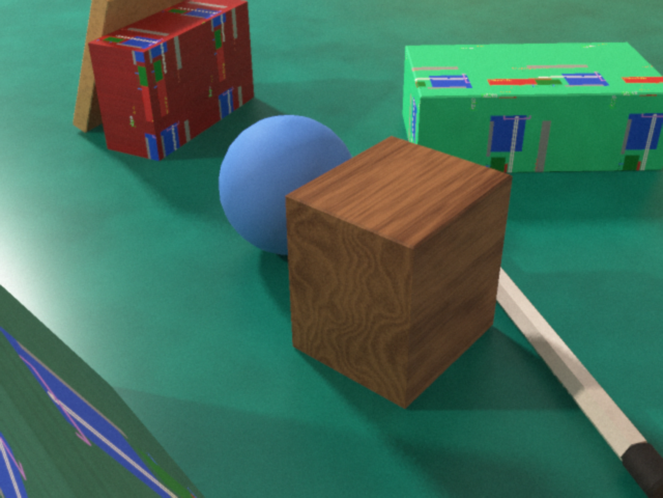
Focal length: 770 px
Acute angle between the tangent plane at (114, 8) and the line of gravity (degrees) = 23°
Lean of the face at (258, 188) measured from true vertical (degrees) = 27°
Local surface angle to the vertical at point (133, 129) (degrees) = 0°
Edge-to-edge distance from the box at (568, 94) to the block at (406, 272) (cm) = 9.0 centimetres
